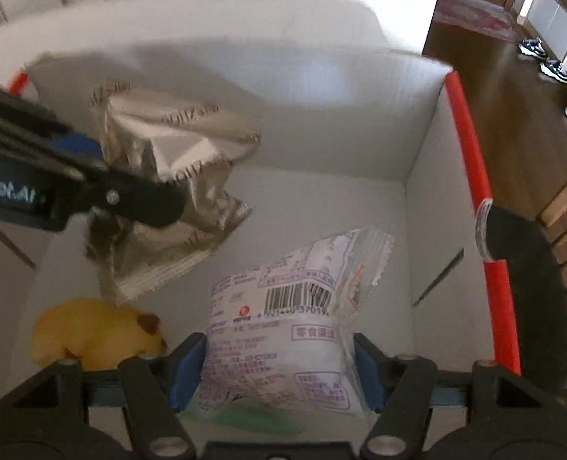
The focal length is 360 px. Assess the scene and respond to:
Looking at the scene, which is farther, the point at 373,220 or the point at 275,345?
the point at 373,220

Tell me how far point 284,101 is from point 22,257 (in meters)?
0.212

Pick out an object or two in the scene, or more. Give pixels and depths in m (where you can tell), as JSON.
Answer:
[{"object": "white barcoded snack bag", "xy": [287, 322], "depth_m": 0.103}, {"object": "white box", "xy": [416, 114]}]

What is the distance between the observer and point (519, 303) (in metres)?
0.475

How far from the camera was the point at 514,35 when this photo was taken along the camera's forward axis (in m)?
1.650

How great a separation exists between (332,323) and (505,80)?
1.969m

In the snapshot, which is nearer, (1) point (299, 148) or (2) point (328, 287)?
(2) point (328, 287)

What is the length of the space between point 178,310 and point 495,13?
2.757 metres

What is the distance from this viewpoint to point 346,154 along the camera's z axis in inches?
9.00

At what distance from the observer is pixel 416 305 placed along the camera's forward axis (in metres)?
0.178

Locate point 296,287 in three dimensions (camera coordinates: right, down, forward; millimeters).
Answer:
(4, 18, 108)

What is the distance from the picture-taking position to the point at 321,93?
199mm

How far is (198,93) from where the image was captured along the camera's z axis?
204 mm

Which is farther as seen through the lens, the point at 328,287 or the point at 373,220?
the point at 373,220

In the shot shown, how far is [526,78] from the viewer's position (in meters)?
1.470

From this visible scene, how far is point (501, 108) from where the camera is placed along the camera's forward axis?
1.352m

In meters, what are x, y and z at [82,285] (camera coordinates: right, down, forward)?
(-0.138, 0.036, 0.208)

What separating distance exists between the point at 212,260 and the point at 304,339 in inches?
4.61
